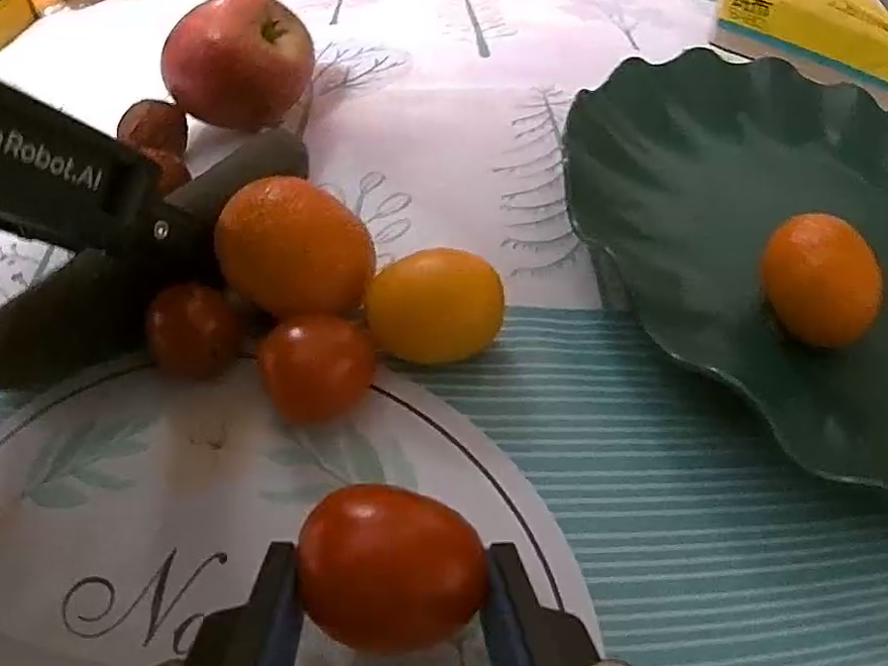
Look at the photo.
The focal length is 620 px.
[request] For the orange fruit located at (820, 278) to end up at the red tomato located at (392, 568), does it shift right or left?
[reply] Left.
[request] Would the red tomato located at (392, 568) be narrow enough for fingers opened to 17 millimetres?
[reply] No.
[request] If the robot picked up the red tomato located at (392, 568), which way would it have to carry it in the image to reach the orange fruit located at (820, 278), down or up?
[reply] Up.
